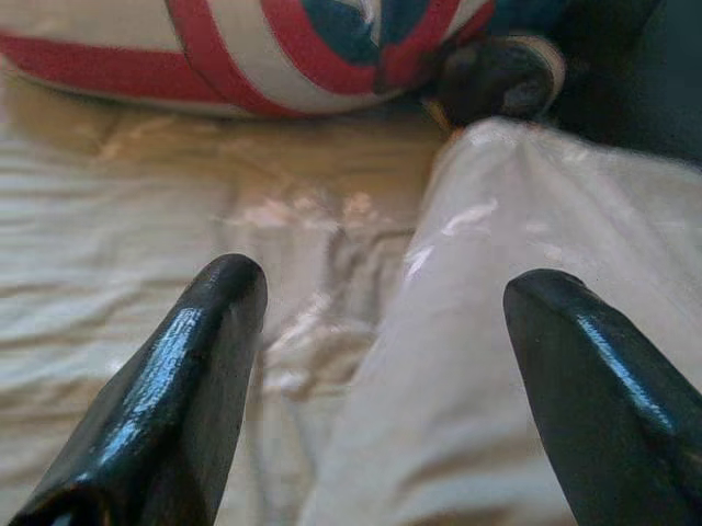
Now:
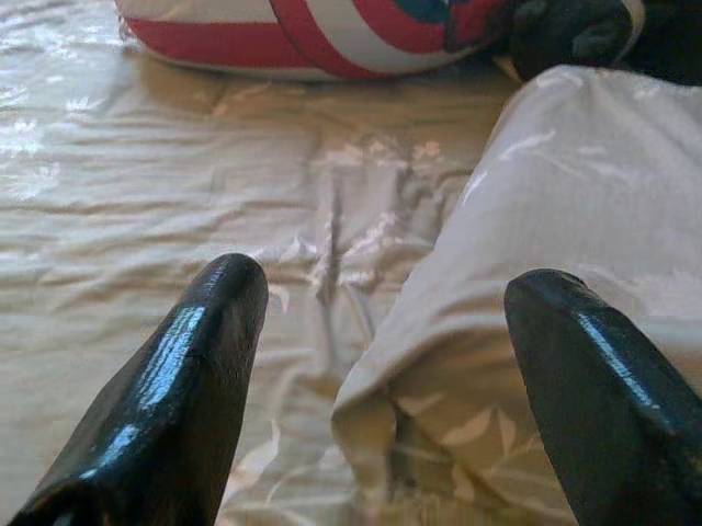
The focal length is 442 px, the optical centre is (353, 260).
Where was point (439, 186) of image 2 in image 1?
[373, 250]
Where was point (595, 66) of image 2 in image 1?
[522, 120]
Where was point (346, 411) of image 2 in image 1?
out of view
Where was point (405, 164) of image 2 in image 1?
[336, 225]
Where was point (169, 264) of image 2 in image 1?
[34, 386]
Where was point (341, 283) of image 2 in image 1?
[269, 388]
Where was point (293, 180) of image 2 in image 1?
[204, 246]
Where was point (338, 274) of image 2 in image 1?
[265, 376]
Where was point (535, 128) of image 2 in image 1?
[477, 196]
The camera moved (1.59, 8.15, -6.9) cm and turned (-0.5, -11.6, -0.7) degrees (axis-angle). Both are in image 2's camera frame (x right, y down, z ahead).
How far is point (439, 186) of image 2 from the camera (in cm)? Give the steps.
Same point in image 1: (373, 250)
Lens distortion: small
Corrected for the turn = (373, 250) rotated by (0.5, 11.6, 0.7) degrees = (465, 247)
Disparity in y = 247 - 186 = 61 px
Pixels from centre = 247 - 260 = -13 px
Depth = (focal length * move down - pixels from centre * move ahead) / disparity = (442 * 8.15 - (-13) * (-6.9)) / 61 = (3602.3 - 89.7) / 61 = 3512.6 / 61 = 57.6 cm
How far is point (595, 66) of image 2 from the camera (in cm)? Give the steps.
Same point in image 1: (522, 120)
Lens distortion: small
Corrected for the turn = (522, 120) rotated by (0.5, 11.6, 0.7) degrees = (638, 103)
Disparity in x = 638 - 595 = 43 px
Pixels from centre = 638 - 353 = 285 px
Depth = (focal length * move right - pixels from centre * move ahead) / disparity = (442 * 1.59 - 285 * (-6.9)) / 43 = (702.78 - (-1966.5)) / 43 = 2669.28 / 43 = 62.1 cm
